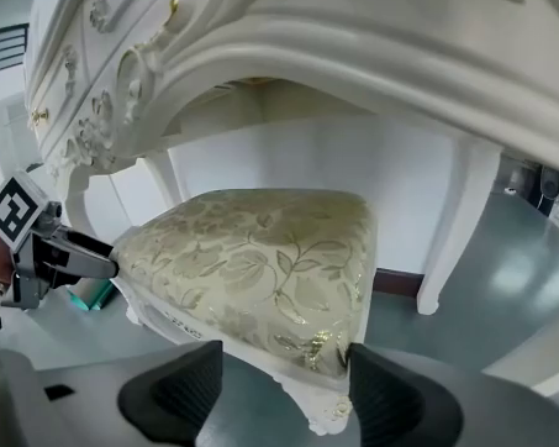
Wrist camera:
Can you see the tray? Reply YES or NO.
NO.
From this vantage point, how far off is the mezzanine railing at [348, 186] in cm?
Not visible.
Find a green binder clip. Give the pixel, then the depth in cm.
Not visible.
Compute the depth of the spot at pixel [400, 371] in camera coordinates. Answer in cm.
4.2 cm.
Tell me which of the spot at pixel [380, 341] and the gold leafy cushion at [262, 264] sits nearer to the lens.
The gold leafy cushion at [262, 264].
